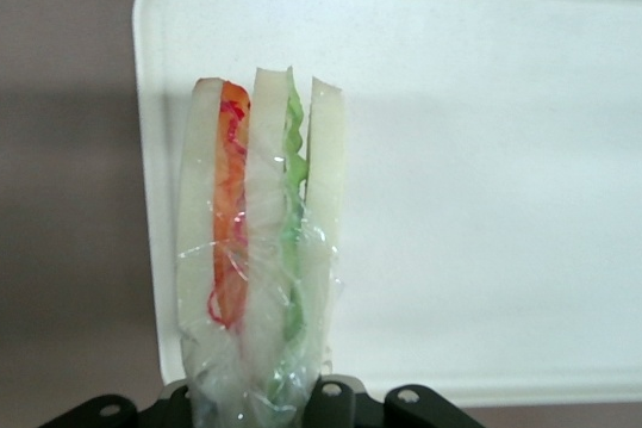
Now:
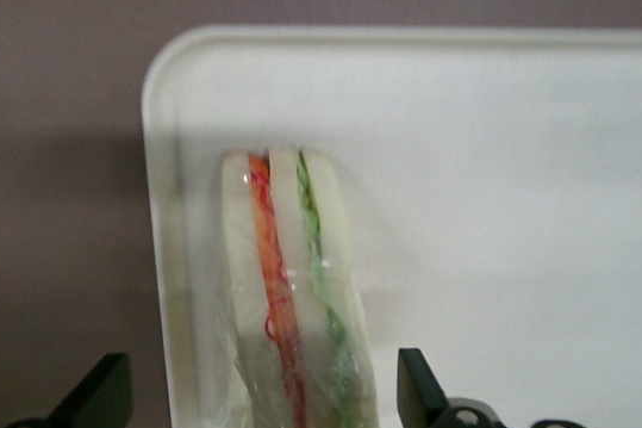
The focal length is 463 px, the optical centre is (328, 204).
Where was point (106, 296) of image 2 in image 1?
[98, 191]
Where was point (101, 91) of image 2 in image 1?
[95, 3]
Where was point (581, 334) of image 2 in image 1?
[506, 241]
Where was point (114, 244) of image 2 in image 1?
[106, 145]
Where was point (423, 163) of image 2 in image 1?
[379, 85]
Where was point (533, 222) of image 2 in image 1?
[470, 142]
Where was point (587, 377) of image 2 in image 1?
[509, 278]
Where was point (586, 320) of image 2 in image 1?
[511, 229]
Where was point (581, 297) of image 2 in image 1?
[508, 209]
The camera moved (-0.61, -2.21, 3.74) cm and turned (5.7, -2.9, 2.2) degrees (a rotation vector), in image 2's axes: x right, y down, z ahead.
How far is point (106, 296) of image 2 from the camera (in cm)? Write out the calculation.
Same point in image 1: (98, 191)
Lens distortion: small
Without the rotation = (98, 191) rotated by (-5.7, 2.9, -2.2) degrees = (126, 245)
Disparity in y = 245 − 296 = -51 px
Pixels from centre = 245 − 204 = 41 px
Depth = (focal length × move down − pixels from centre × move ahead) / disparity = (463 × (-2.21) − 41 × 3.74) / (-51) = (-1023.23 − 153.34) / (-51) = -1176.57 / (-51) = 23.1 cm
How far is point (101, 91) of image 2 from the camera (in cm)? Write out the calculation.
Same point in image 1: (95, 3)
Lens distortion: small
Without the rotation = (95, 3) rotated by (-5.7, 2.9, -2.2) degrees = (125, 68)
Disparity in x = 125 − 101 = 24 px
Pixels from centre = 125 − 328 = -203 px
Depth = (focal length × move right − pixels from centre × move ahead) / disparity = (463 × (-0.61) − (-203) × 3.74) / 24 = (-282.43 − (-759.22)) / 24 = 476.79 / 24 = 19.9 cm
